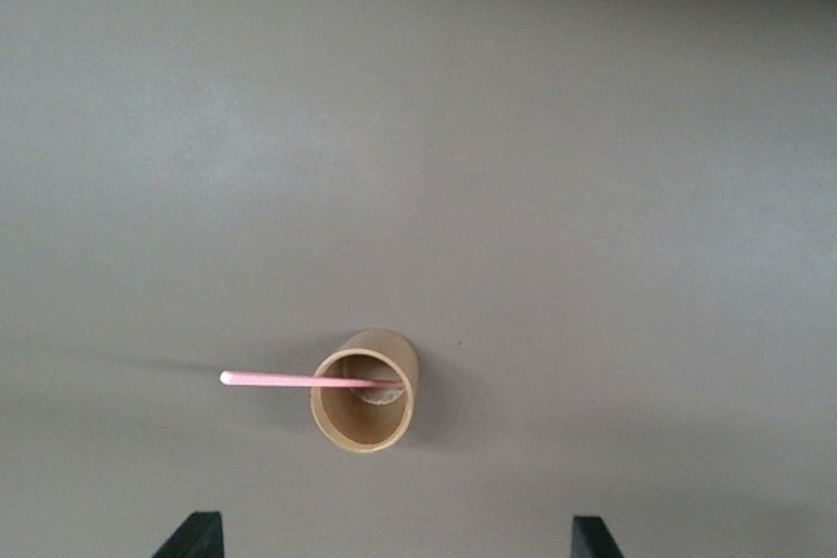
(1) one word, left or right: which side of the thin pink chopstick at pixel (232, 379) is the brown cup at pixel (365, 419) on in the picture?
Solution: right
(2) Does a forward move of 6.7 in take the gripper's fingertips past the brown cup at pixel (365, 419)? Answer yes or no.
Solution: No.
